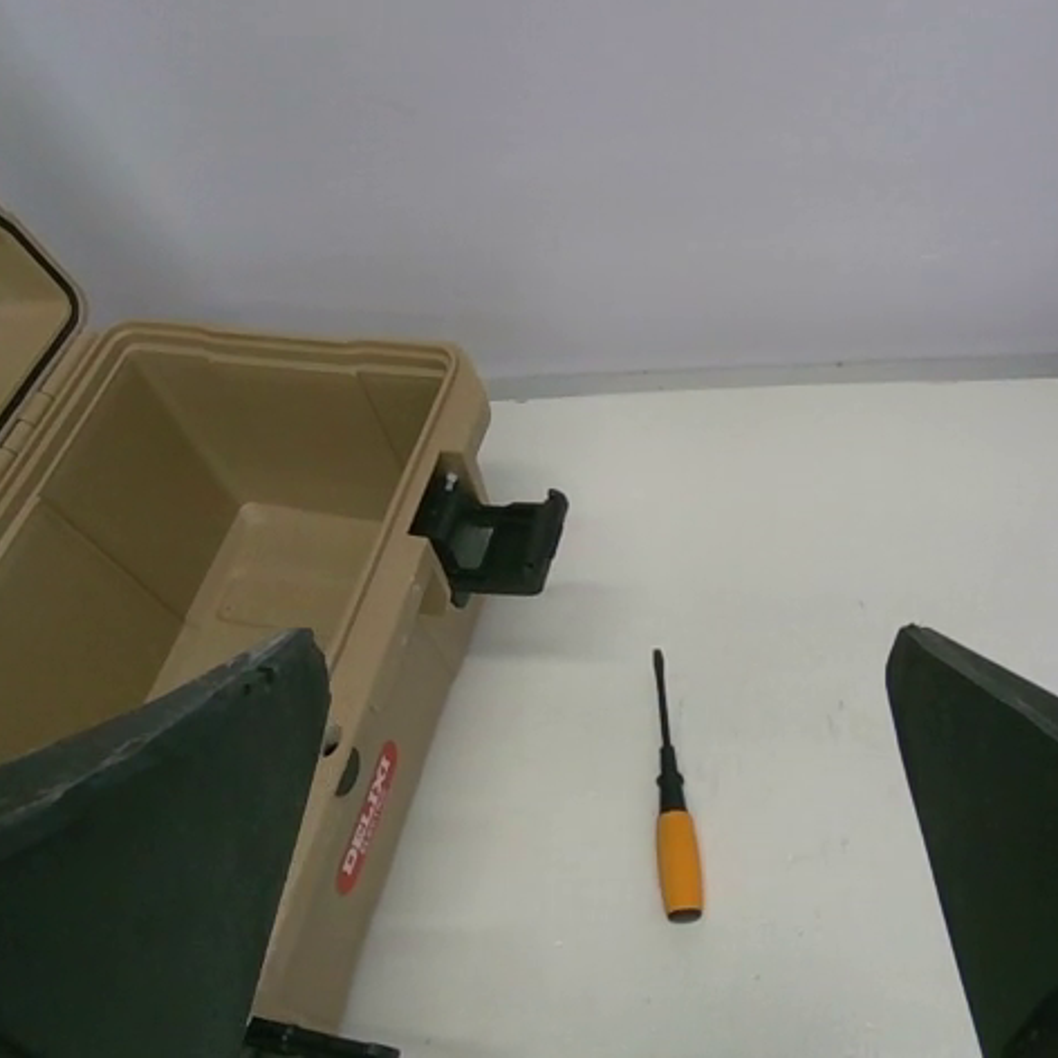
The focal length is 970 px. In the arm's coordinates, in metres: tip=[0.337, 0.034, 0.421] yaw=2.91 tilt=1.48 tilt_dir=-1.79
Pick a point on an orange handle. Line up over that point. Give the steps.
Orange handle: at (678, 857)
Going straight down, the gripper lands at: (718, 1010)
Offset right in the picture ~ -0.016 m
Offset up in the picture ~ 0.072 m
Picture right, in the arm's axes = (cos(yaw), sin(yaw)) = (cos(2.91), sin(2.91)) = (-0.973, 0.230)
Picture up, in the arm's axes = (-sin(yaw), cos(yaw)) = (-0.230, -0.973)
Move = offset right * picture right + offset up * picture up = -0.016 * (-0.973, 0.230) + 0.072 * (-0.230, -0.973) = (-0.001, -0.074) m
New position = tip + move = (0.337, 0.034) + (-0.001, -0.074) = (0.336, -0.040) m
Length of the move = sqrt((-0.001)**2 + (-0.074)**2) = 0.074 m
Lined up to begin with (within 0.02 m)? 0.074 >= 0.02, so no
